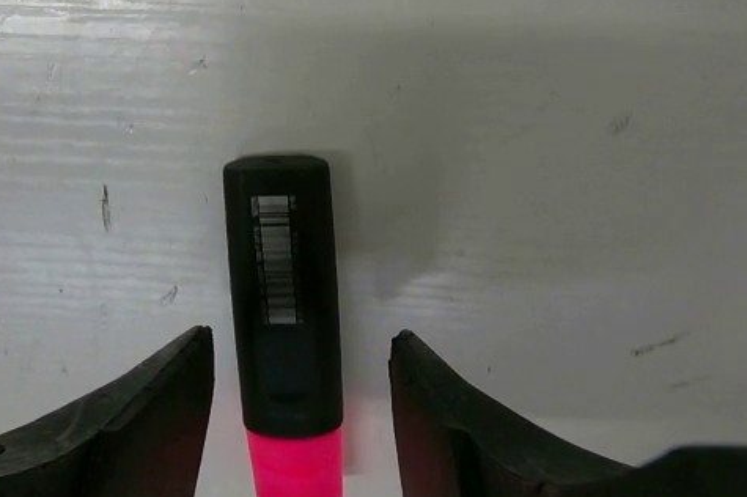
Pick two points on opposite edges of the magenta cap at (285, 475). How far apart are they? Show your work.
True size ≈ 2.5 cm
Edges: (254, 476), (342, 474)
Apparent size = √((342 − 254)² + (476 − 474)²) = 88 px
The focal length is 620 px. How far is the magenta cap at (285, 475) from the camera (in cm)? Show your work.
Depth = focal length × true size ÷ apparent size = 620 × 2.5 ÷ 88 = 17.6 cm
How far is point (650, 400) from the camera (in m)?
0.174
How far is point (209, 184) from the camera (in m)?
0.147
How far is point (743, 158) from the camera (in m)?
0.140
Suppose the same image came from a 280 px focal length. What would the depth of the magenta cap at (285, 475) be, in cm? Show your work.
Depth = focal length × true size ÷ apparent size = 280 × 2.5 ÷ 88 = 8.0 cm
